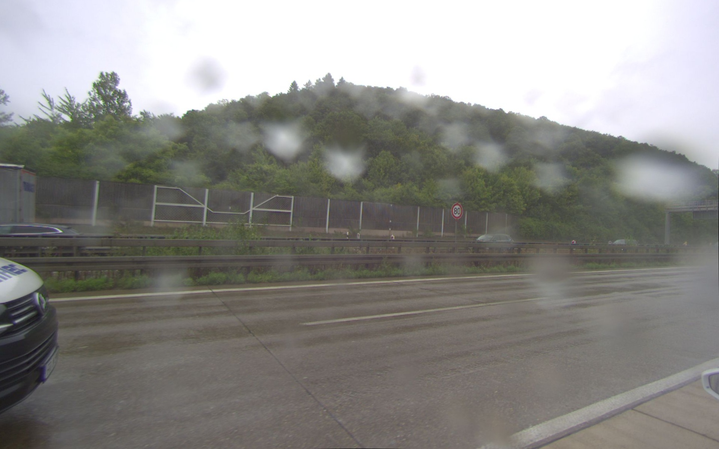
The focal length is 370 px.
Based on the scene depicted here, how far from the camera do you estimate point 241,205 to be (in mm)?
34590

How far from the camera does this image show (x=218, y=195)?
33.6 metres

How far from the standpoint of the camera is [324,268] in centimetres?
1123

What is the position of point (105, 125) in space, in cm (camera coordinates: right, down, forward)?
(-2273, -866, 3263)

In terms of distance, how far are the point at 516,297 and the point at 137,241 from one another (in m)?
9.14

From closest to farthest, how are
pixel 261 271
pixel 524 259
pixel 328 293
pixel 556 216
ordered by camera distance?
pixel 261 271
pixel 328 293
pixel 524 259
pixel 556 216

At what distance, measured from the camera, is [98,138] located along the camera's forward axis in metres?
31.2

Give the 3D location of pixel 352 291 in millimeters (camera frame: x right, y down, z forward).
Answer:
(-300, 1953, 11700)

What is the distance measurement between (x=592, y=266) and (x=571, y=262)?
71.7 inches

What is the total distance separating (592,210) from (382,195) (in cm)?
4517

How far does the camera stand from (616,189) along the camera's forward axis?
72.1 m

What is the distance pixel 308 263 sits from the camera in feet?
39.5

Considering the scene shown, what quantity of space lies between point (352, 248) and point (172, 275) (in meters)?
5.84

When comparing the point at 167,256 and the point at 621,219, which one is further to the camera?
the point at 621,219

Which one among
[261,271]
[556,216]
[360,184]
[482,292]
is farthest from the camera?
[556,216]

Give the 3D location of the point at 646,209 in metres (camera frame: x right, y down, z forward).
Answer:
(59.17, -3.58, 76.75)

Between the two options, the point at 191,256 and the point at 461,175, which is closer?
the point at 191,256

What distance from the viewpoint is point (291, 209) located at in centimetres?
3690

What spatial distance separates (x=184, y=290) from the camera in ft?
27.8

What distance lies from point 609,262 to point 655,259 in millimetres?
5582

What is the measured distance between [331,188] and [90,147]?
22.5m

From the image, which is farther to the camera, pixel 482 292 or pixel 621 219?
pixel 621 219

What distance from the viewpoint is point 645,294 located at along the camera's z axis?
927 centimetres
